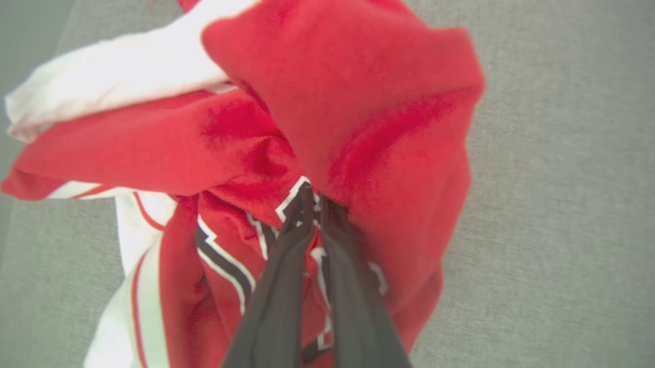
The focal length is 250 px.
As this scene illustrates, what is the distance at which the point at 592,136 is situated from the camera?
14.0 cm

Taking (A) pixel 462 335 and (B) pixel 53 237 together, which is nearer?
(A) pixel 462 335

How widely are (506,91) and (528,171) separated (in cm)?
4.9

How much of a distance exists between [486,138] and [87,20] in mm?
279

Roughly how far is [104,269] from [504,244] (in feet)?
0.775

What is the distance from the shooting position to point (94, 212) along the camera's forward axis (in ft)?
0.496

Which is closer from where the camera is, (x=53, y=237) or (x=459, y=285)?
(x=459, y=285)

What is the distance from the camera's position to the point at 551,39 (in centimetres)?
14.8

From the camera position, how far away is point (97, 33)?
0.166 meters

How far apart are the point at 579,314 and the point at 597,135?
4.14 inches

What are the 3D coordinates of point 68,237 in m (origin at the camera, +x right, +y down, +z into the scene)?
(-0.166, 0.040, 0.153)

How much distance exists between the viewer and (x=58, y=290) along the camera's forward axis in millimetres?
152

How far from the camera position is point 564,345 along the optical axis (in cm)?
13.1

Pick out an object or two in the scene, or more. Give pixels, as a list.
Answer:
- garment (358,102)

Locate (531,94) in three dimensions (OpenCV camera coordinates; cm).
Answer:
(12.3, -4.8, 14.3)

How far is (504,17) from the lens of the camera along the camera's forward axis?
15.0 cm

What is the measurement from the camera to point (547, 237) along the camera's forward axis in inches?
5.31
